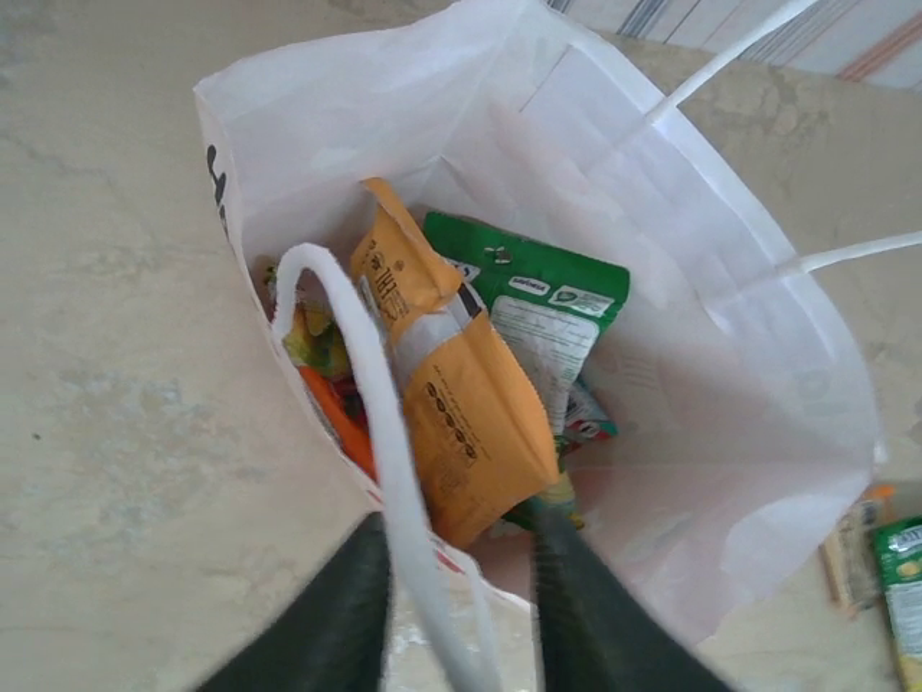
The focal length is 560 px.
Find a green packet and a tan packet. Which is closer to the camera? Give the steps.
Green packet: at (898, 541), depth ≈ 46.5 cm
Tan packet: at (479, 426), depth ≈ 21.4 cm
Comparison: 21.4 < 46.5
Closer: tan packet
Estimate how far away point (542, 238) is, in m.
0.284
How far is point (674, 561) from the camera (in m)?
0.208
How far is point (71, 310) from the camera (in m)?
0.368
